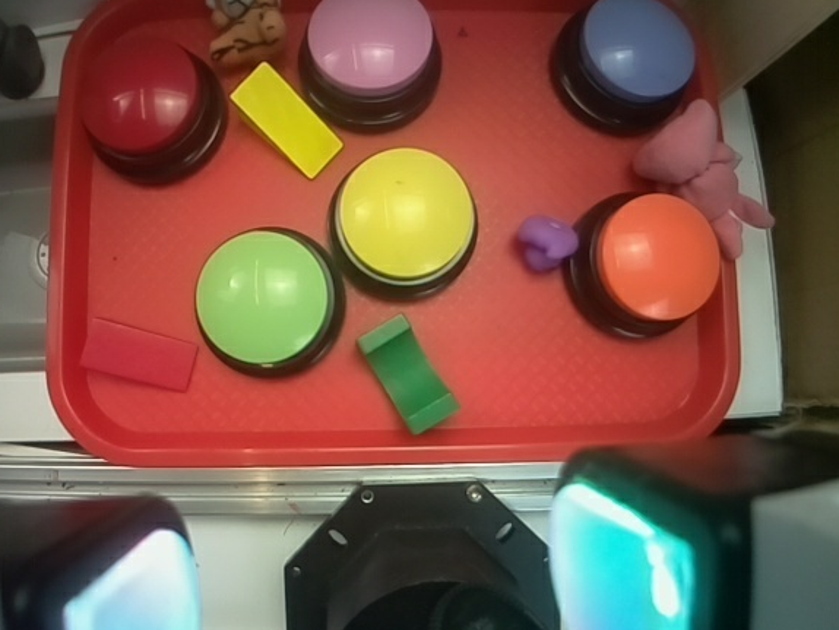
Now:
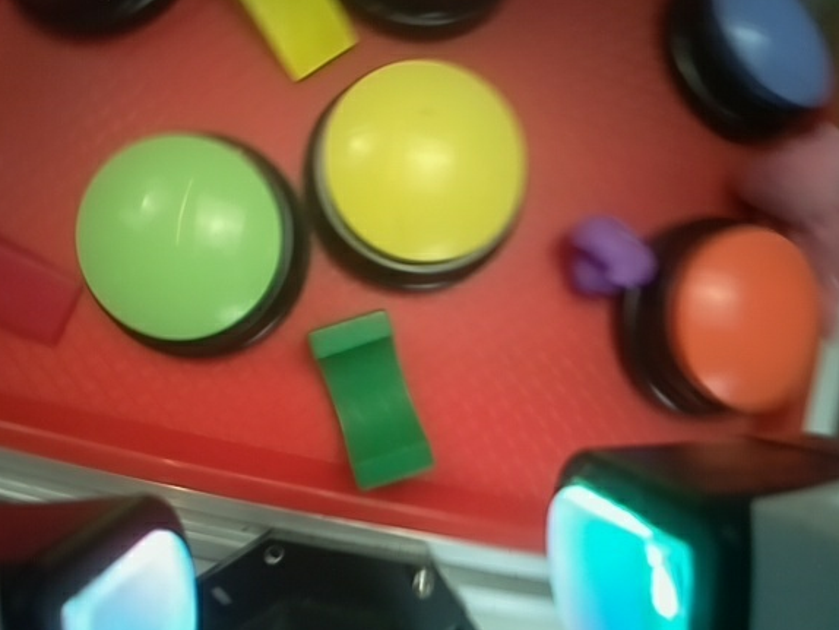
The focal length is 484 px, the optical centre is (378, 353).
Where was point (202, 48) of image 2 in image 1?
[243, 173]
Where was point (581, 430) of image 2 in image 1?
[564, 367]
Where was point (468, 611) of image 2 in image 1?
[513, 512]
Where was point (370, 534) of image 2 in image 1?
[430, 472]
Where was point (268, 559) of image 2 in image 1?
[364, 500]
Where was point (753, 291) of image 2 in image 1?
[654, 238]
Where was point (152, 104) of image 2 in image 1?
[219, 217]
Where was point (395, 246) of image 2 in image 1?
[399, 270]
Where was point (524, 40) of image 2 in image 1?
[455, 111]
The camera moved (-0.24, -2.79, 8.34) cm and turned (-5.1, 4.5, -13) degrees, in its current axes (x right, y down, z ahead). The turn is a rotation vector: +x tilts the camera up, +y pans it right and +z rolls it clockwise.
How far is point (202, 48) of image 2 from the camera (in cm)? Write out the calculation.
Same point in image 1: (243, 173)
Lens distortion: too large to triangulate
Estimated depth ~ 19.1 cm
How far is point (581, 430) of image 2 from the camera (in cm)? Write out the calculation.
Same point in image 1: (564, 367)
Lens distortion: small
Corrected for the turn = (564, 367) rotated by (5.1, -4.5, 13) degrees = (519, 361)
Disparity in y = 361 - 430 = -69 px
Pixels from centre = 361 - 353 = 8 px
Depth = (focal length * move down - pixels from centre * move ahead) / disparity = (484 * (-2.79) - 8 * 8.34) / (-69) = (-1350.36 - 66.72) / (-69) = -1417.08 / (-69) = 20.5 cm
